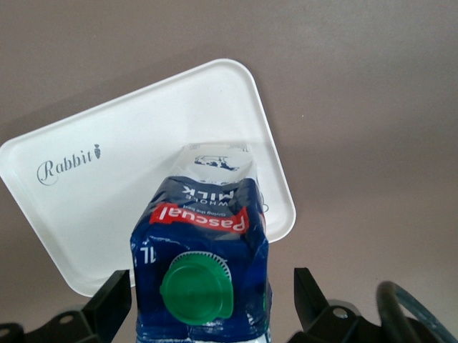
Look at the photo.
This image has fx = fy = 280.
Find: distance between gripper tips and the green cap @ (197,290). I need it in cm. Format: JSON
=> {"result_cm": 4}
